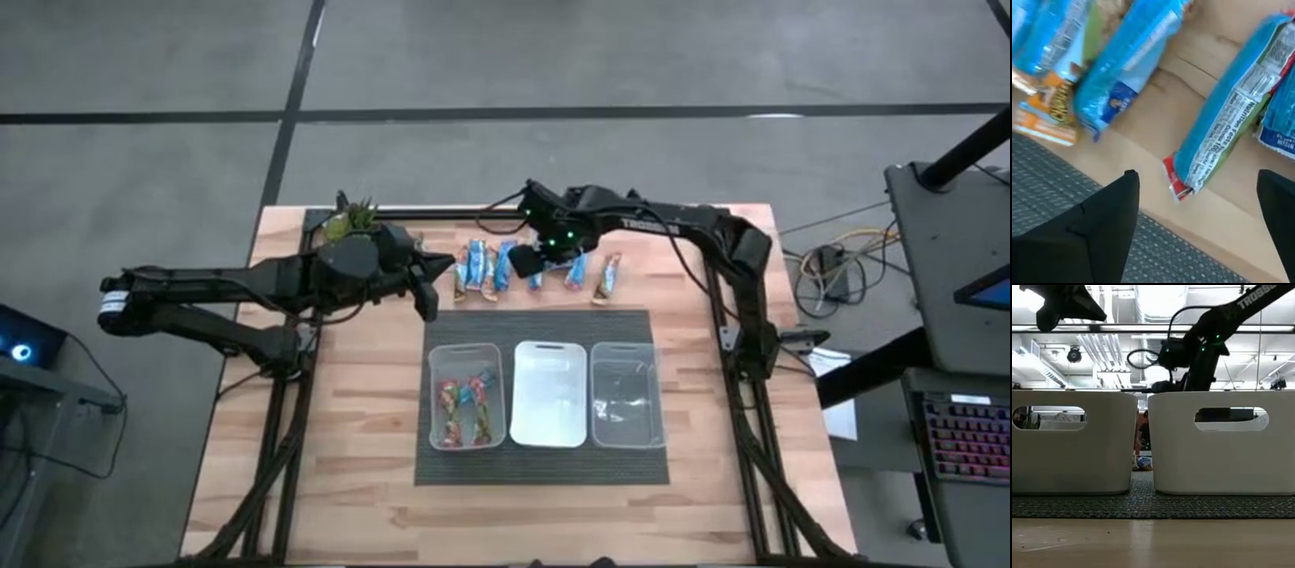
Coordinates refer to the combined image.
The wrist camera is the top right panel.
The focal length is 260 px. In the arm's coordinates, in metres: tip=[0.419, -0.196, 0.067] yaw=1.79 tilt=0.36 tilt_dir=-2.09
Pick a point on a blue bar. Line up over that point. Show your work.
Blue bar: pixel (1225, 129)
Spot straight below the gripper: (1219, 161)
Error right in the picture ≈ 0.003 m
Error up in the picture ≈ 0.020 m
Picture right, in the arm's axes = (cos(yaw), sin(yaw)) = (cos(1.79), sin(1.79)) = (-0.217, 0.976)
Picture up, in the arm's axes = (-sin(yaw), cos(yaw)) = (-0.976, -0.217)
Move = error right · picture right + error up · picture up = 0.003 · (-0.217, 0.976) + 0.020 · (-0.976, -0.217) = (-0.020, -0.001) m
Target = tip + move = (0.419, -0.196) + (-0.020, -0.001) = (0.399, -0.197) m
Distance to move = √((-0.020)² + (-0.001)²) = 0.02002 m
Lined up already (within 0.02 m)? 0.02002 ≥ 0.02, so no
